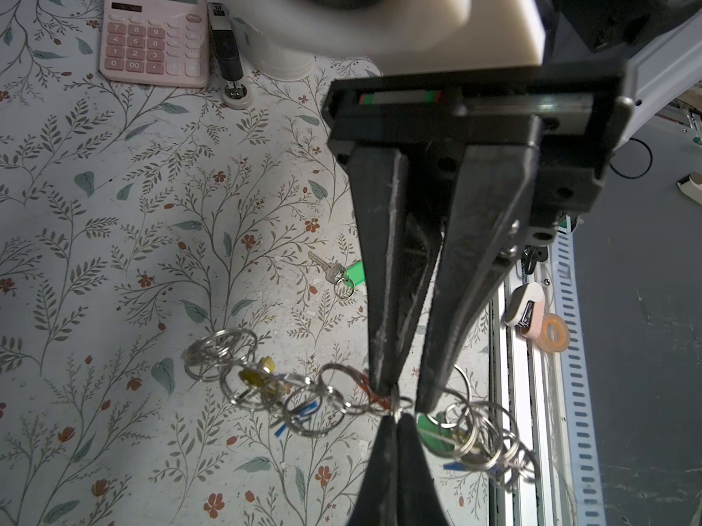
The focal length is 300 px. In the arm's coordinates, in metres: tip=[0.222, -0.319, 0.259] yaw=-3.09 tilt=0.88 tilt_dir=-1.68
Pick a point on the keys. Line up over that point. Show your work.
Keys: pixel (345, 275)
Spot straight below the gripper: (348, 407)
Error right in the picture ~ -0.012 m
Error up in the picture ~ 0.138 m
Picture right, in the arm's axes = (cos(yaw), sin(yaw)) = (cos(-3.09), sin(-3.09)) = (-0.999, -0.052)
Picture up, in the arm's axes = (-sin(yaw), cos(yaw)) = (0.052, -0.999)
Move = error right * picture right + error up * picture up = -0.012 * (-0.999, -0.052) + 0.138 * (0.052, -0.999) = (0.019, -0.137) m
New position = tip + move = (0.222, -0.319) + (0.019, -0.137) = (0.241, -0.456) m
Distance to move = sqrt(0.019**2 + (-0.137)**2) = 0.138 m
Lined up before the move (within 0.02 m)? 0.138 >= 0.02, so no
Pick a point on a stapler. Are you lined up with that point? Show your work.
Stapler: pixel (228, 59)
Spot straight below the gripper: (348, 407)
Error right in the picture ~ -0.170 m
Error up in the picture ~ 0.368 m
Picture right, in the arm's axes = (cos(yaw), sin(yaw)) = (cos(-3.09), sin(-3.09)) = (-0.999, -0.052)
Picture up, in the arm's axes = (-sin(yaw), cos(yaw)) = (0.052, -0.999)
Move = error right * picture right + error up * picture up = -0.170 * (-0.999, -0.052) + 0.368 * (0.052, -0.999) = (0.189, -0.359) m
New position = tip + move = (0.222, -0.319) + (0.189, -0.359) = (0.411, -0.678) m
Distance to move = sqrt(0.189**2 + (-0.359)**2) = 0.406 m
Lined up (within 0.02 m)? 0.406 >= 0.02, so no
